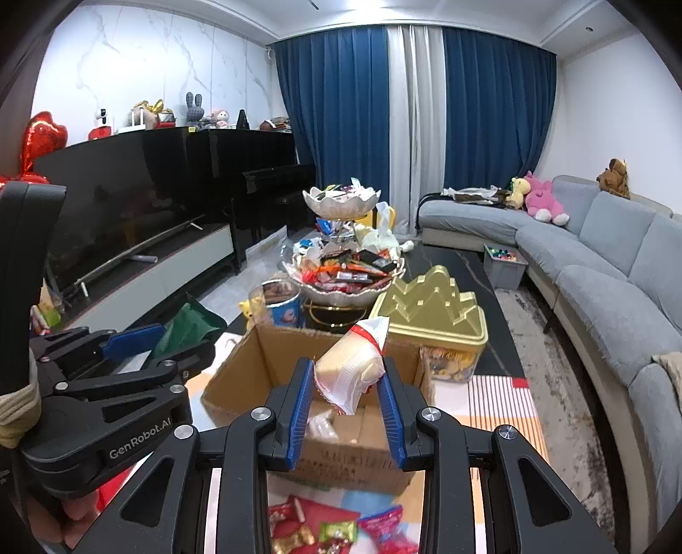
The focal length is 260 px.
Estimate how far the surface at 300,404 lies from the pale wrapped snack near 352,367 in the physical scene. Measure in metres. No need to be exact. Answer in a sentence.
The direct distance between the pale wrapped snack near 352,367 and the surface at 300,404 works out to 0.03 m.

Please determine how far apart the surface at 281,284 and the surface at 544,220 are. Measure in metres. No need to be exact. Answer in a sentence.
The segment joining the surface at 281,284 and the surface at 544,220 has a length of 2.11 m.

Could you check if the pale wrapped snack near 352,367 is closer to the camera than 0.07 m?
no

